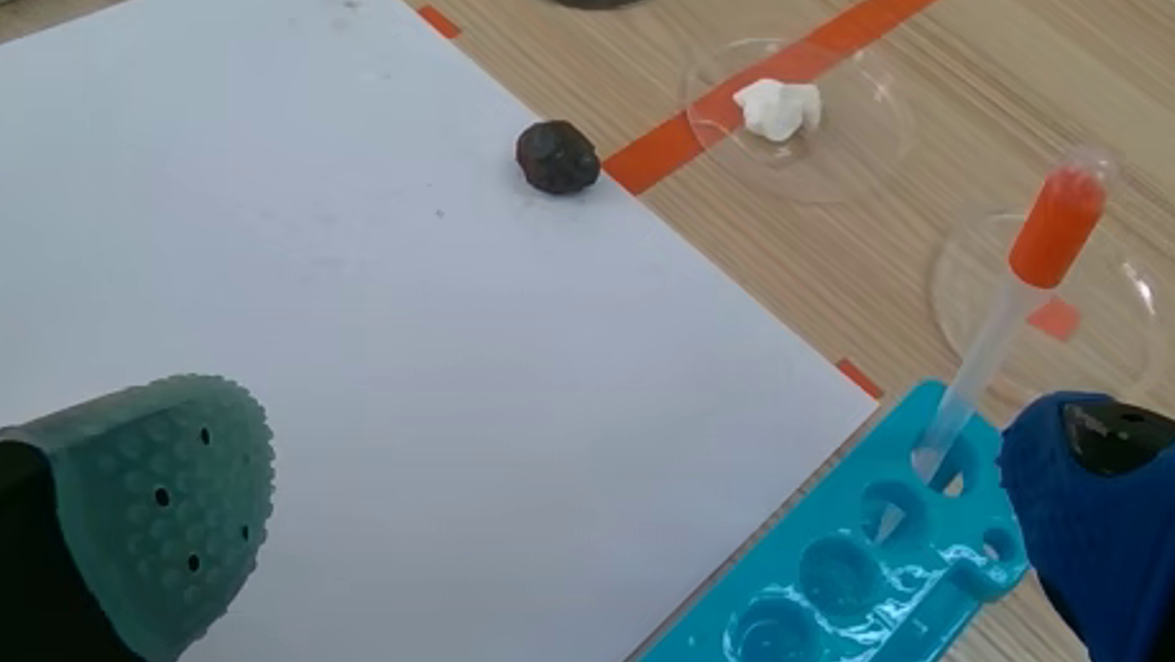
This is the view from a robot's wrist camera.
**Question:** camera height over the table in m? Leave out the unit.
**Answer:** 0.279

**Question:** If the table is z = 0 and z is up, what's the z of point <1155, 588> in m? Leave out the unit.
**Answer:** 0.200

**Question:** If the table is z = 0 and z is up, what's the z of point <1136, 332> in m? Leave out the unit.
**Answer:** 0.000

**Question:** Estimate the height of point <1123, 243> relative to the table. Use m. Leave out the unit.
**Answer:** 0.000

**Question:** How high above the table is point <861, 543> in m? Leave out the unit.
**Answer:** 0.073

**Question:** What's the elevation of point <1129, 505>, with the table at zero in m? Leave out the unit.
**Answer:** 0.201

